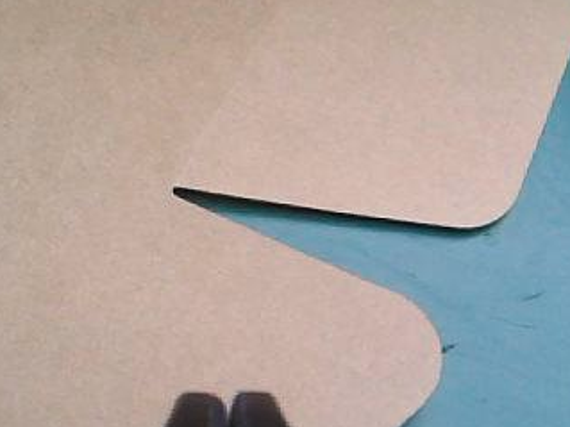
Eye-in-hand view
**What's the depth of the surface at (349, 261) in this frame (centimetres)?**
26.8cm.

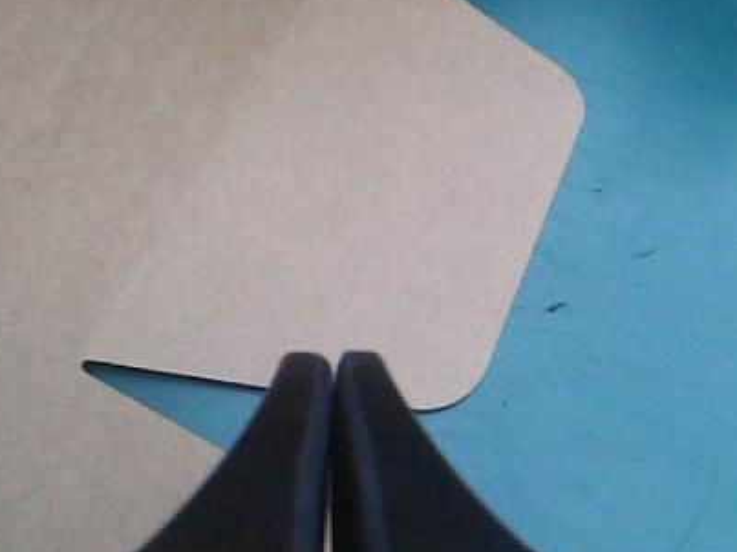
**What's the depth of the surface at (540, 297) in this frame (centimetres)?**
26.0cm.

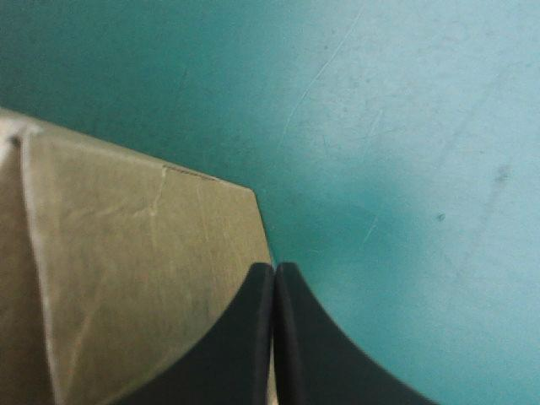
**What's the depth of the surface at (319, 178) in this frame (centimetres)?**
24.9cm.

